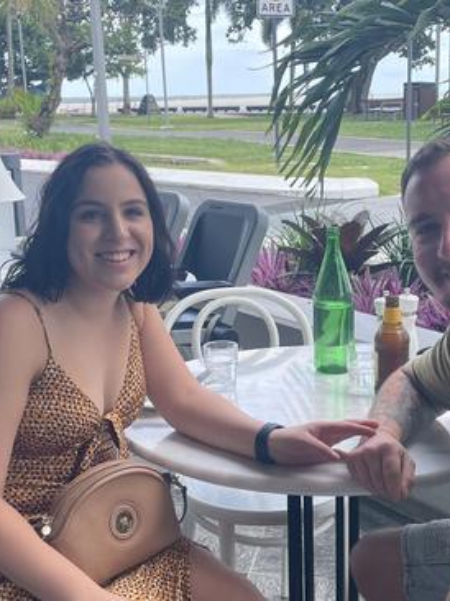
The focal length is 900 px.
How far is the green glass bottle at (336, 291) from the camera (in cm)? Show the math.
Opposite edges: (334, 225), (333, 375)
Physical size ≈ 34.3 cm
Size in pixels = √((334 − 333)² + (375 − 225)²) = 150 px
Distance from the camera = focal length × physical size ÷ size in pixels = 900 × 34.3 ÷ 150 = 205.8 cm
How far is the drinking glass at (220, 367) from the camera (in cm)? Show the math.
Opposite edges: (228, 340), (224, 397)
Physical size ≈ 12.4 cm
Size in pixels = √((228 − 224)² + (397 − 340)²) = 57 px
Distance from the camera = focal length × physical size ÷ size in pixels = 900 × 12.4 ÷ 57 = 195.8 cm
